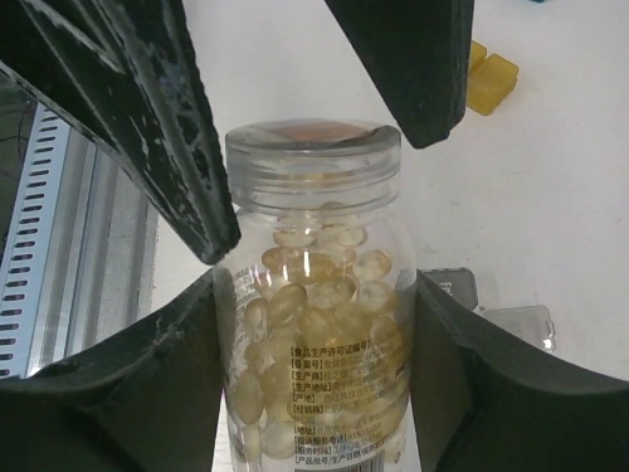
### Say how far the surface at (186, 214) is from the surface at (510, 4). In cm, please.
43.5 centimeters.

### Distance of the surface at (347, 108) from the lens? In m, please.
0.398 meters.

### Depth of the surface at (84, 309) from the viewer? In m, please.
0.363 meters.

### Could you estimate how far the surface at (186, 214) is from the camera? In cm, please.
8.7 centimeters.

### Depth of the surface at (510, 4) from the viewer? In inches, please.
16.5 inches.

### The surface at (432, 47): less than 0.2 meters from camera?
Yes.

